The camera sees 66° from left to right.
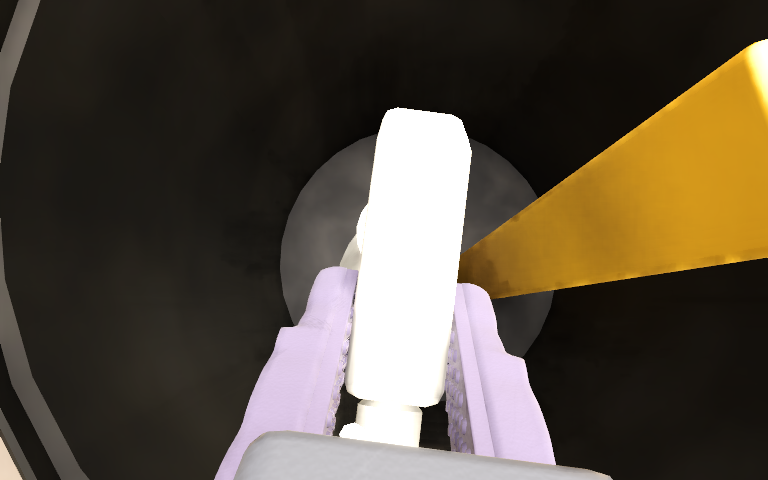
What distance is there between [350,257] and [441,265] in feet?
0.44

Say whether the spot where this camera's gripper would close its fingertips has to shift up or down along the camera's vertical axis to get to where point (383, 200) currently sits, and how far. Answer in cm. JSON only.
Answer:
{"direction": "up", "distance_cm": 2.7}

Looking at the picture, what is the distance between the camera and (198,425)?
0.744 feet

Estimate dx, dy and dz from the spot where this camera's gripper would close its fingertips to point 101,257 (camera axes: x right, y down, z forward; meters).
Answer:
(-0.106, -0.011, 0.046)

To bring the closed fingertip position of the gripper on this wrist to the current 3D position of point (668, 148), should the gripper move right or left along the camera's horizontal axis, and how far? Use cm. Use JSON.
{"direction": "right", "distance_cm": 5.5}

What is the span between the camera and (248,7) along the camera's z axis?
0.27m

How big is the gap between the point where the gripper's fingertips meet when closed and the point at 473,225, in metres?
0.33

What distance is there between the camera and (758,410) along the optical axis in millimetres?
223

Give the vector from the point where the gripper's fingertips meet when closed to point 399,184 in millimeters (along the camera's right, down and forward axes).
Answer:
(-1, -31, -24)

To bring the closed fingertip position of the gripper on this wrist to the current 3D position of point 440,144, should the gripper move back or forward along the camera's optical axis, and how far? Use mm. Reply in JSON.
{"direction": "back", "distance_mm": 22}

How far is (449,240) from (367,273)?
2.1cm

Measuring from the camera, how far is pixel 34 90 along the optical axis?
0.18m

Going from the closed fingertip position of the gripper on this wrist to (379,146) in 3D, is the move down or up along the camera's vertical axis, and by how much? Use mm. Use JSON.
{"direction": "up", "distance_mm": 41}

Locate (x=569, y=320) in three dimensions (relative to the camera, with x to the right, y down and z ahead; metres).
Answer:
(0.135, 0.059, 0.431)

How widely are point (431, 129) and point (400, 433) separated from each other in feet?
0.24

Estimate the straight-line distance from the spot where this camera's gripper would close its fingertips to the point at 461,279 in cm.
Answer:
27.4

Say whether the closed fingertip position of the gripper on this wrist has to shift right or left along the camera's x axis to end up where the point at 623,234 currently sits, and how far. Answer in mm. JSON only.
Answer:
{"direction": "right", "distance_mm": 58}

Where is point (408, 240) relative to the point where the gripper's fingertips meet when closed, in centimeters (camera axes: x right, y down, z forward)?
(0.1, -1.8, -2.6)

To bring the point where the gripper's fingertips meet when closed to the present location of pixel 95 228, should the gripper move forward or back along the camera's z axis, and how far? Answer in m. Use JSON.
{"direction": "forward", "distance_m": 0.045}

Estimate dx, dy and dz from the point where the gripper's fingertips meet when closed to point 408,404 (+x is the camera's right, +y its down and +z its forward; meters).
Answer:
(0.001, 0.021, -0.027)
